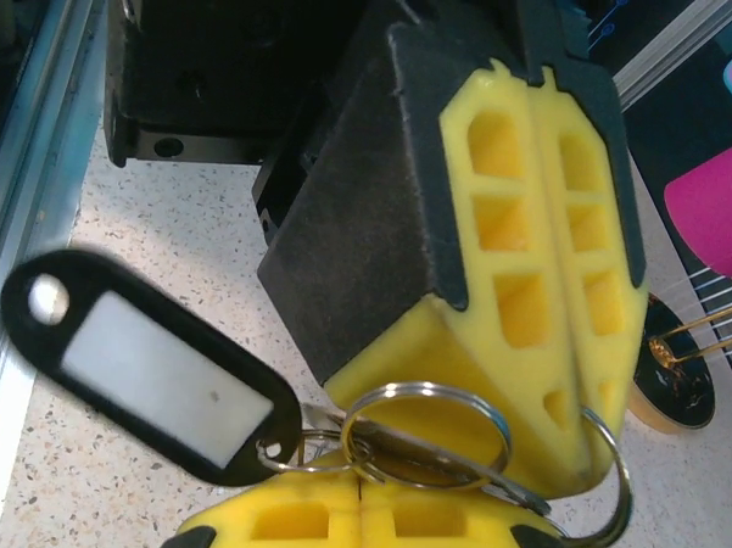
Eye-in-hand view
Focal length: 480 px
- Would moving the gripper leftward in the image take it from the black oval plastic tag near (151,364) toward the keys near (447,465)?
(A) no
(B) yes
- (A) no
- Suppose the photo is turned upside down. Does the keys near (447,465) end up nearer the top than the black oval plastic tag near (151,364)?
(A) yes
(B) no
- (A) yes
